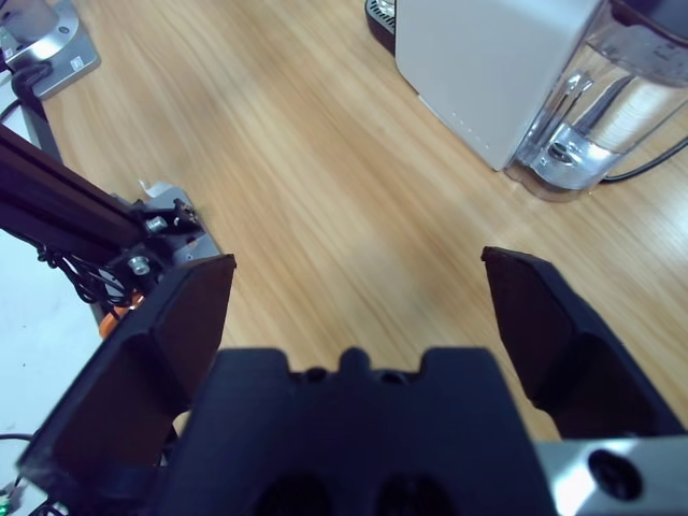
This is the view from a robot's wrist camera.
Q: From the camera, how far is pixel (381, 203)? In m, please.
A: 0.320
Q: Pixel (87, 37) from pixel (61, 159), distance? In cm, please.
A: 20.1
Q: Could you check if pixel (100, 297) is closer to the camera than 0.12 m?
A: No
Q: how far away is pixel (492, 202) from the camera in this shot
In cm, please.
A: 30.9
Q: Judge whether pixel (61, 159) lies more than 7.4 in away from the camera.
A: Yes
